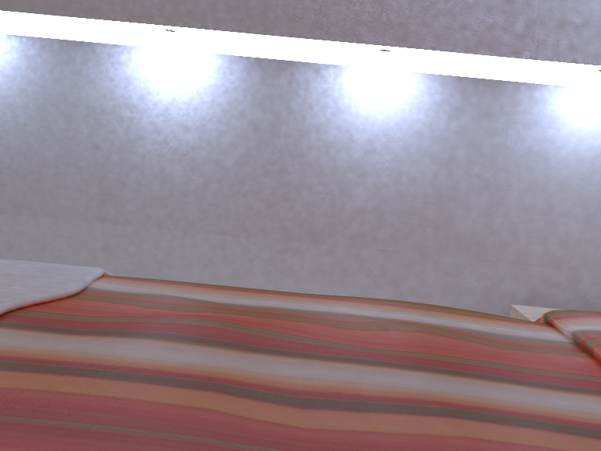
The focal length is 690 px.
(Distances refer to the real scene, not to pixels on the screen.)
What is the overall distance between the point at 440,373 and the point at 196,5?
2.18 m

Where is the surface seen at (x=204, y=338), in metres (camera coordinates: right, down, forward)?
(-0.18, 0.21, 1.30)

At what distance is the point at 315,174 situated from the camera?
3179 mm

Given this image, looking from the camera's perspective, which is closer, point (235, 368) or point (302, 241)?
point (235, 368)

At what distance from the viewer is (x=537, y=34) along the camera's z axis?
9.34 ft

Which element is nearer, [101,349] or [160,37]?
[101,349]

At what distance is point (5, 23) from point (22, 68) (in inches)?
8.6

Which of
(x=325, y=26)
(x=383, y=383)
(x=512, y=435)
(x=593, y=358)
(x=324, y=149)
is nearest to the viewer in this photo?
(x=512, y=435)

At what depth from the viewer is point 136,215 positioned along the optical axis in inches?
128

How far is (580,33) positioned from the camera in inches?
112

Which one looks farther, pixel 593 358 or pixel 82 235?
pixel 82 235

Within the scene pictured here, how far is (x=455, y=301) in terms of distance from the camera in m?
3.18

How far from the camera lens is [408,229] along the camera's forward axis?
3.17 m

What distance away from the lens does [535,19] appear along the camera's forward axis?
284 centimetres

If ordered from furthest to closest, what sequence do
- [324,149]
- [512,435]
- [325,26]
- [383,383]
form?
[324,149] > [325,26] > [383,383] > [512,435]

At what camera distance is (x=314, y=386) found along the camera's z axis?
1118mm

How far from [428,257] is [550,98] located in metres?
0.91

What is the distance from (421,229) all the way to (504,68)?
2.68 feet

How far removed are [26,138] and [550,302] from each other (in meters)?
2.55

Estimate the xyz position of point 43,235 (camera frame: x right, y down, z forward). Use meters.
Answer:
(-1.20, 0.05, 3.28)

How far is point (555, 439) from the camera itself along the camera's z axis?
3.19 feet

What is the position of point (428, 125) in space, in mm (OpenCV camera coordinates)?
(582, -456, 3127)

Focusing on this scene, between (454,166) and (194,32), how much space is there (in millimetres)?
1302
